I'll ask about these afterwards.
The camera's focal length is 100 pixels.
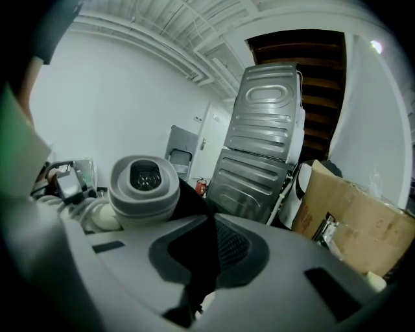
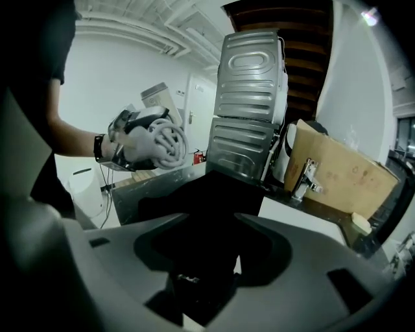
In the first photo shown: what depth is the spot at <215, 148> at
291 cm
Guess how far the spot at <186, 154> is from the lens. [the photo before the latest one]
199 cm
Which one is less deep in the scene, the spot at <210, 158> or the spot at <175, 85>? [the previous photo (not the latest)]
the spot at <175, 85>
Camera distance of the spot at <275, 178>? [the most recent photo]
114 cm
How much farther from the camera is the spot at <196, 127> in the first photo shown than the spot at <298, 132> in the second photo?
170 cm
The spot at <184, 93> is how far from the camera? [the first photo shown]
176 cm
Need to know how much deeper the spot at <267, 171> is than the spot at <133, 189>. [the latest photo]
40 cm
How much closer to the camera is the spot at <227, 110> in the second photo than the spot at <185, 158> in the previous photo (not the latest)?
131 cm
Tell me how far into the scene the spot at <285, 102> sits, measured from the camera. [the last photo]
49 cm
